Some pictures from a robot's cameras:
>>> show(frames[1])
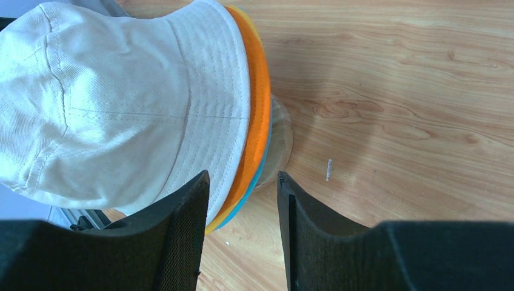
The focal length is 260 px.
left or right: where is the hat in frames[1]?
left

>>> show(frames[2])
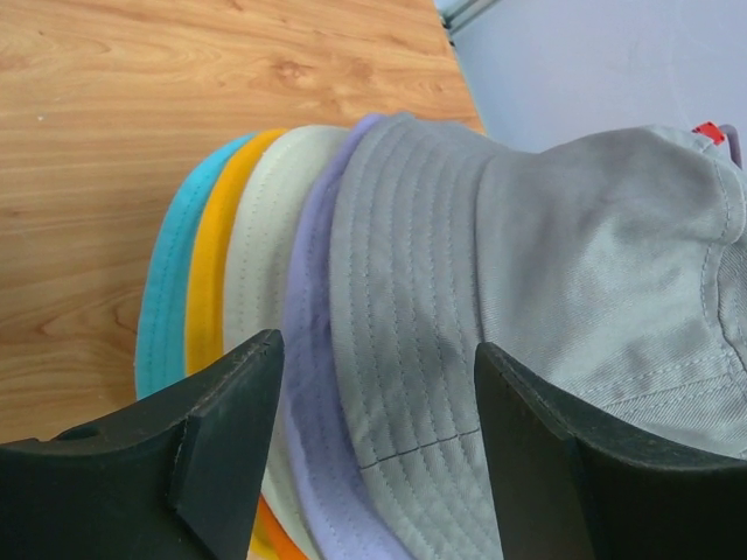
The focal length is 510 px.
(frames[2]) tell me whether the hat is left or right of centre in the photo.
right

